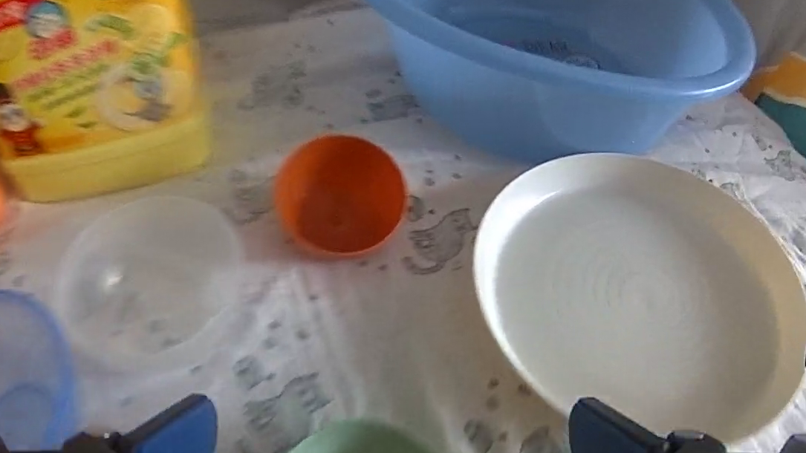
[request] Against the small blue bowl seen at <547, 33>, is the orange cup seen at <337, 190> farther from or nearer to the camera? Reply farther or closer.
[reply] closer
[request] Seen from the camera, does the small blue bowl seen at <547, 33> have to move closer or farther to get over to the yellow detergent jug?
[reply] closer
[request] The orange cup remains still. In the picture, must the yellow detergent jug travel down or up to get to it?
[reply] down
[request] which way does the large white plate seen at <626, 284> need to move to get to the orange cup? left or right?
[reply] left
